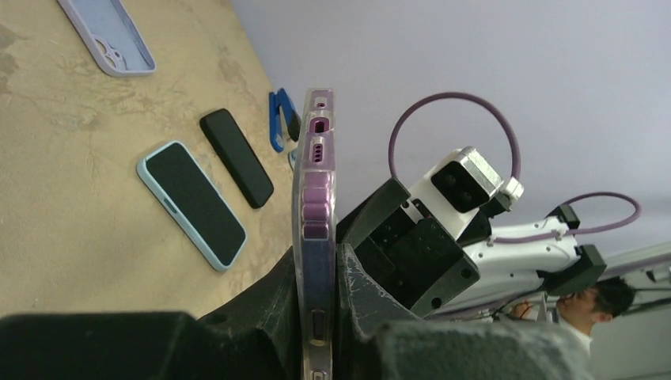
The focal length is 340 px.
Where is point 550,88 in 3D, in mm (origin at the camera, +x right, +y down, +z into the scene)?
(412, -206, 661)

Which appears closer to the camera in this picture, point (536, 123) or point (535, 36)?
point (535, 36)

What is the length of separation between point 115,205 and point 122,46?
0.627ft

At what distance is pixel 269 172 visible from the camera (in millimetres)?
591

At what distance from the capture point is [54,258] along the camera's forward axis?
244 millimetres

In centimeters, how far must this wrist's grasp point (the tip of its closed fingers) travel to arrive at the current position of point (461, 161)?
15.6

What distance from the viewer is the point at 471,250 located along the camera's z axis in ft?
1.370

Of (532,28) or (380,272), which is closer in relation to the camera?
(380,272)

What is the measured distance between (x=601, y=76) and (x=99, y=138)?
2.649 ft

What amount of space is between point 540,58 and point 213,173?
63.1 cm

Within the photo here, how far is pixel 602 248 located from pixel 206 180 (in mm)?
834

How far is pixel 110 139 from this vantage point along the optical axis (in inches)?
12.71

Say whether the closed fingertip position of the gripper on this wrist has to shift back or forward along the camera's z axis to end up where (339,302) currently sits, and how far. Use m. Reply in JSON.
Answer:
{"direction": "back", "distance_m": 0.063}

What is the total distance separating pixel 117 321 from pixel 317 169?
64mm

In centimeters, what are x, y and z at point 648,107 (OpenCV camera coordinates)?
(58.5, -16.3, 64.0)

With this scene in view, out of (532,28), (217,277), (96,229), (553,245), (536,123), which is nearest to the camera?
(96,229)

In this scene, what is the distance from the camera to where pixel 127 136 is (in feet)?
1.121

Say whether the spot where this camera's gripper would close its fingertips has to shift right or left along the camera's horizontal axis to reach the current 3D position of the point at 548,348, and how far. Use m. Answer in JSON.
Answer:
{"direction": "right", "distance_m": 0.027}

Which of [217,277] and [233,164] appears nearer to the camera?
[217,277]

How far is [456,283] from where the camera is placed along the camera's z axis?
26.1 cm

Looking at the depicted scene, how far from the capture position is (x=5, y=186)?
23.4 centimetres

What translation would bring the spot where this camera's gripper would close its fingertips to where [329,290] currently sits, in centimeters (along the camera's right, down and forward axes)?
(0.5, 0.2, -5.2)

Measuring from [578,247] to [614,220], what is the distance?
41.6 cm

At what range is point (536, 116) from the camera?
68.4 centimetres

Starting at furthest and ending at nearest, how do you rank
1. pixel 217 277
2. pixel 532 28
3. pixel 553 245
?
pixel 532 28 → pixel 553 245 → pixel 217 277

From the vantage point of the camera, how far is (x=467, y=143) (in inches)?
28.64

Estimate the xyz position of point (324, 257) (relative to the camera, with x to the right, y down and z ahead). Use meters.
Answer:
(-0.005, 0.017, 0.093)
